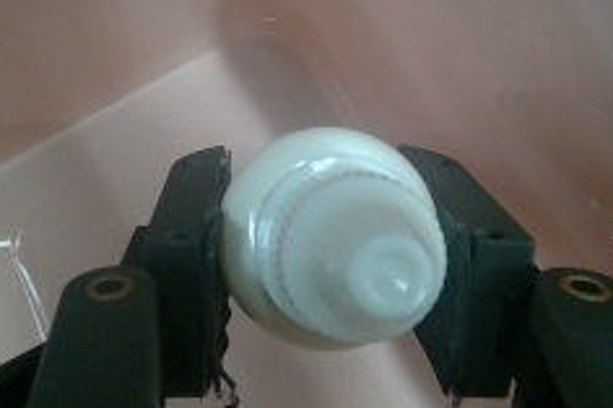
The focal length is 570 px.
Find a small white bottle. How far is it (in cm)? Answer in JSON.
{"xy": [328, 240], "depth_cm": 7.2}
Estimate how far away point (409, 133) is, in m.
0.17
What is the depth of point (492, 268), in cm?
7.3
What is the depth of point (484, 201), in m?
0.08
